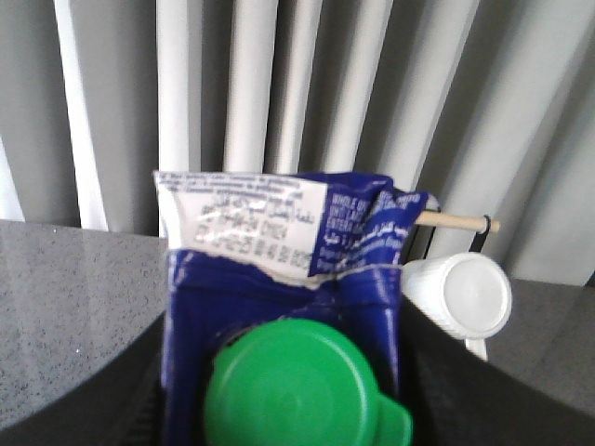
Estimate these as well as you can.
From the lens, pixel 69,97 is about 53.3 cm away.
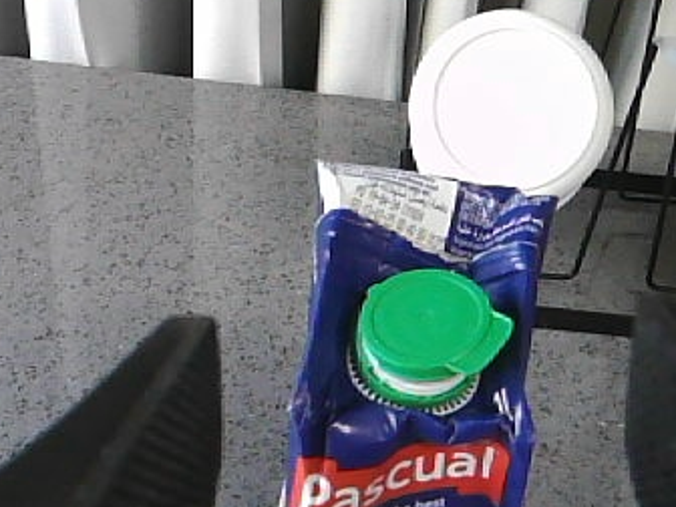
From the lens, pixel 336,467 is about 22.3 cm away.
